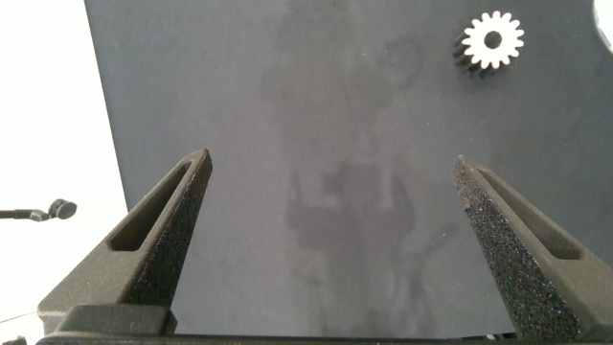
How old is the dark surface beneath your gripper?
Can't tell from the photo
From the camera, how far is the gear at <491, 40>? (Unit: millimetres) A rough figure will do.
roughly 284 millimetres
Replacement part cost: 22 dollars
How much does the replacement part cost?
22 dollars
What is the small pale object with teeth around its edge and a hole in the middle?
A gear
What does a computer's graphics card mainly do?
It processes and produces the images shown on a display.
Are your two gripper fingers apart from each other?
Yes, they're apart
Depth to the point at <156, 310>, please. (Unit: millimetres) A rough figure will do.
roughly 63 millimetres
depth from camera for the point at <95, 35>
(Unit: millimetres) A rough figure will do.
roughly 362 millimetres
